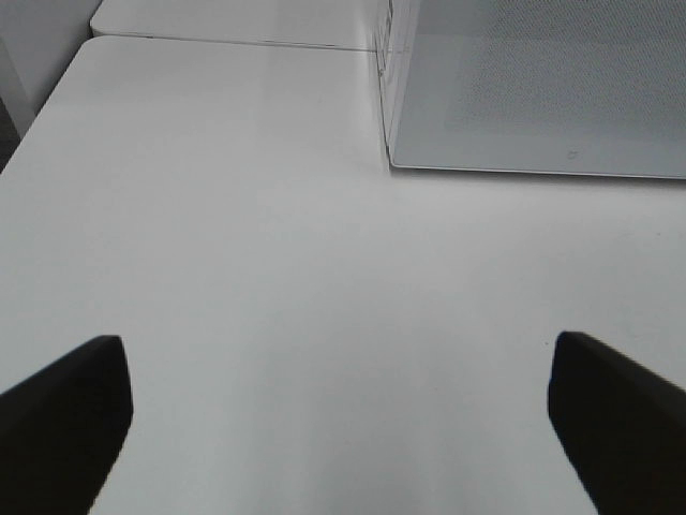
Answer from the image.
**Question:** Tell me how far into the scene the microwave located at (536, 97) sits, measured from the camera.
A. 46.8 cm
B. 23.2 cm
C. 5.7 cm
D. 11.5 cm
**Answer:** A.

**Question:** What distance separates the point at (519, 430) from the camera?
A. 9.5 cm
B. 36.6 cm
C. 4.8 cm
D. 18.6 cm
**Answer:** B.

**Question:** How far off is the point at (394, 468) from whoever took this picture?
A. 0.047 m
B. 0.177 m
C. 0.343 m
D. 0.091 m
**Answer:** C.

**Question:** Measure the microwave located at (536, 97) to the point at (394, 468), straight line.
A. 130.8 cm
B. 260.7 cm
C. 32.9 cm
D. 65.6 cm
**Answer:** C.

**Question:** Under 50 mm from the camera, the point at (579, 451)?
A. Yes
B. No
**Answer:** B.

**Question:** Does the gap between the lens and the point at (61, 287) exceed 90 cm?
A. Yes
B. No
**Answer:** B.

